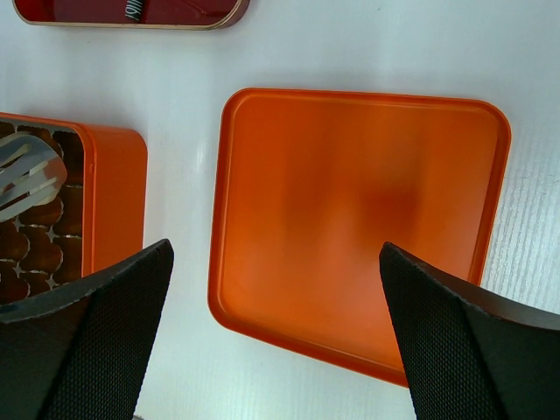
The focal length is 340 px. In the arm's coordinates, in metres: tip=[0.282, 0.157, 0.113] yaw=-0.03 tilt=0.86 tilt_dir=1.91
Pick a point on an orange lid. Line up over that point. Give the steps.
Orange lid: at (329, 175)
Where the gripper would land: (332, 224)
Gap right in the image ≈ -0.002 m
Gap up in the image ≈ 0.034 m
Image right, in the arm's axes = (cos(yaw), sin(yaw)) = (cos(-0.03), sin(-0.03)) = (1.000, -0.030)
Image up, in the arm's axes = (-sin(yaw), cos(yaw)) = (0.030, 1.000)
Move = gap right × image right + gap up × image up = -0.002 × (1.000, -0.030) + 0.034 × (0.030, 1.000) = (-0.001, 0.034) m
Target = tip + move = (0.282, 0.157) + (-0.001, 0.034) = (0.281, 0.191) m
Length of the move = √((-0.001)² + 0.034²) = 0.034 m
Lined up before the move (within 0.02 m)? 0.034 ≥ 0.02, so no
